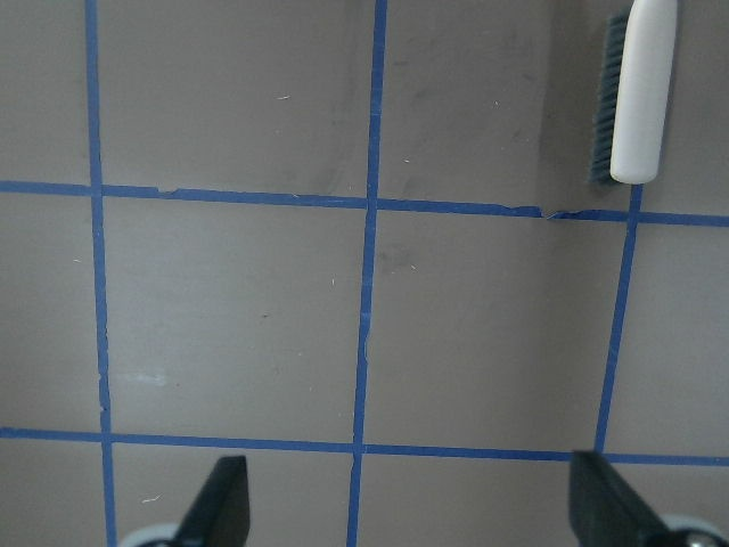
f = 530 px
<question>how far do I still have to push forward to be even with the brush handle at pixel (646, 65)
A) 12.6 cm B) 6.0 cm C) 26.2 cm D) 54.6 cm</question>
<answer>C</answer>
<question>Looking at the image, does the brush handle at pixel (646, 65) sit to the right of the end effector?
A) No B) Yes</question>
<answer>B</answer>
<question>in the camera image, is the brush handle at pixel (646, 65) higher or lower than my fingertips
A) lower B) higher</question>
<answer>B</answer>
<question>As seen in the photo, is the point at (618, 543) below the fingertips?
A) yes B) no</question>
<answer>A</answer>
